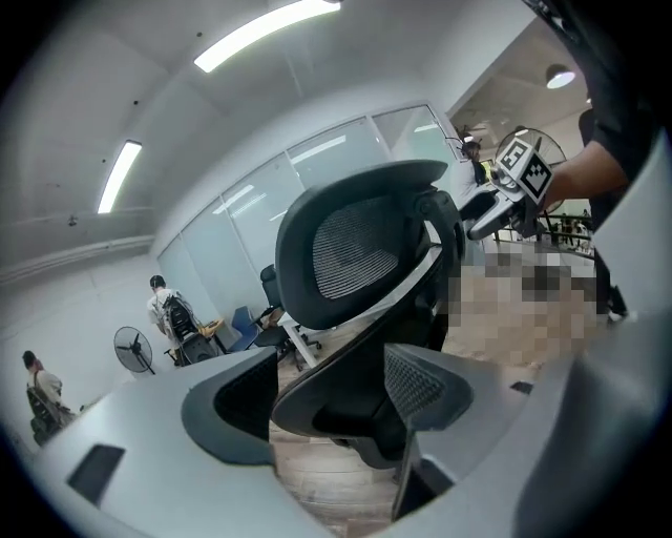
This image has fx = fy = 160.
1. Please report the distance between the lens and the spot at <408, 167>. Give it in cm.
11 cm.
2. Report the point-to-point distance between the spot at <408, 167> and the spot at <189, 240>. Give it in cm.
301 cm.
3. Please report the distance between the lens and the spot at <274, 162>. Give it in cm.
163 cm.
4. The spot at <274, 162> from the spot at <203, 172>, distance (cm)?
117 cm.
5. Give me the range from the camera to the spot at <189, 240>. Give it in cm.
195 cm.
